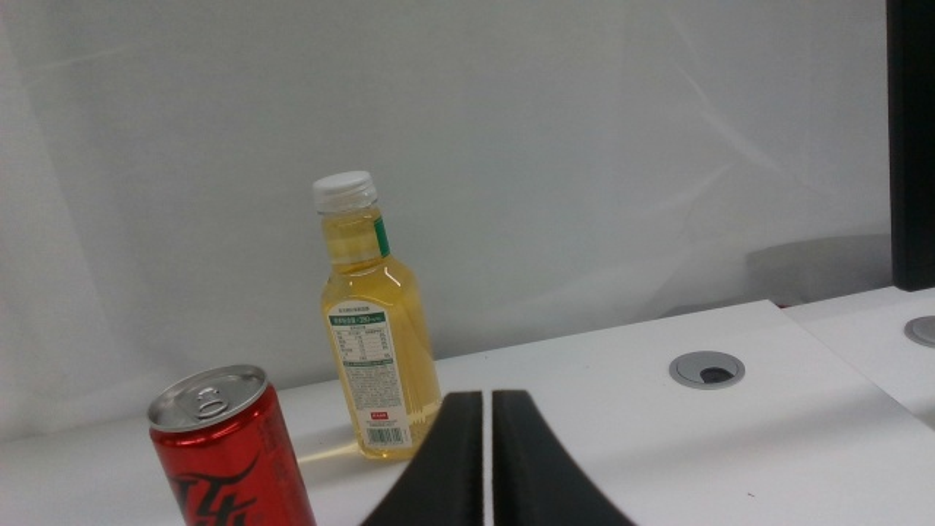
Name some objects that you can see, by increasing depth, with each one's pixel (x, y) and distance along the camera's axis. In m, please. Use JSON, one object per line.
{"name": "red soda can", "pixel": [219, 437], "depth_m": 0.307}
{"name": "black monitor", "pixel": [926, 129], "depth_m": 0.381}
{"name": "yellow juice bottle", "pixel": [373, 314], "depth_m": 0.433}

